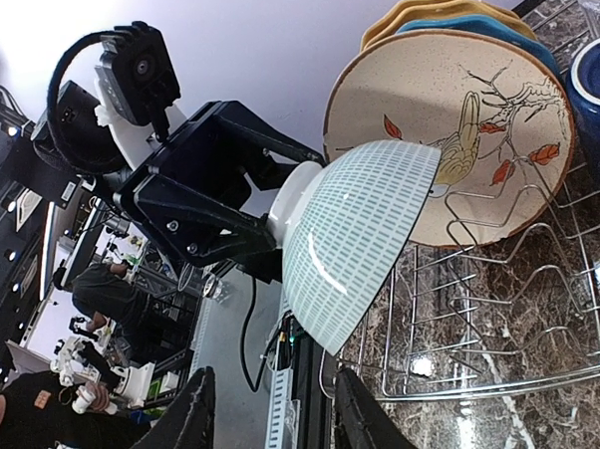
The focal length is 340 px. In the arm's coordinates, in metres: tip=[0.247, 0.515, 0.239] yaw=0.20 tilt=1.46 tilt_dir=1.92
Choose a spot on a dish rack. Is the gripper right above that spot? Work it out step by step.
Dish rack: pixel (474, 322)
Spot straight below the gripper: (519, 426)
Offset right in the image ≈ -0.003 m
Offset up in the image ≈ 0.106 m
Image right, in the arm's axes = (cos(yaw), sin(yaw)) = (cos(0.20), sin(0.20)) = (0.980, 0.199)
Image up, in the arm's axes = (-sin(yaw), cos(yaw)) = (-0.199, 0.980)
Move = offset right × image right + offset up × image up = -0.003 × (0.980, 0.199) + 0.106 × (-0.199, 0.980) = (-0.024, 0.103) m
New position = tip + move = (0.247, 0.515) + (-0.024, 0.103) = (0.223, 0.618) m
Length of the move = √((-0.024)² + 0.103²) = 0.106 m
Lined up (within 0.02 m)? 0.106 ≥ 0.02, so no
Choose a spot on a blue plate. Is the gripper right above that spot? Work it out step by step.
Blue plate: pixel (483, 25)
Spot straight below the gripper: (519, 426)
Offset right in the image ≈ 0.157 m, ignoring height (the point only appears left of the landing spot because of the viewpoint)
Offset up in the image ≈ 0.164 m
Image right, in the arm's axes = (cos(yaw), sin(yaw)) = (cos(0.20), sin(0.20)) = (0.980, 0.199)
Image up, in the arm's axes = (-sin(yaw), cos(yaw)) = (-0.199, 0.980)
Move = offset right × image right + offset up × image up = 0.157 × (0.980, 0.199) + 0.164 × (-0.199, 0.980) = (0.121, 0.192) m
New position = tip + move = (0.247, 0.515) + (0.121, 0.192) = (0.368, 0.707) m
Length of the move = √(0.121² + 0.192²) = 0.227 m
Lined up (within 0.02 m)? 0.227 ≥ 0.02, so no
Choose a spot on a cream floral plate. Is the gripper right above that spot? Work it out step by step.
Cream floral plate: pixel (465, 95)
Spot straight below the gripper: (519, 426)
Offset right in the image ≈ 0.113 m, ignoring height (the point only appears left of the landing spot because of the viewpoint)
Offset up in the image ≈ 0.167 m
Image right, in the arm's axes = (cos(yaw), sin(yaw)) = (cos(0.20), sin(0.20)) = (0.980, 0.199)
Image up, in the arm's axes = (-sin(yaw), cos(yaw)) = (-0.199, 0.980)
Move = offset right × image right + offset up × image up = 0.113 × (0.980, 0.199) + 0.167 × (-0.199, 0.980) = (0.078, 0.186) m
New position = tip + move = (0.247, 0.515) + (0.078, 0.186) = (0.325, 0.701) m
Length of the move = √(0.078² + 0.186²) = 0.202 m
Lined up (within 0.02 m)? 0.202 ≥ 0.02, so no
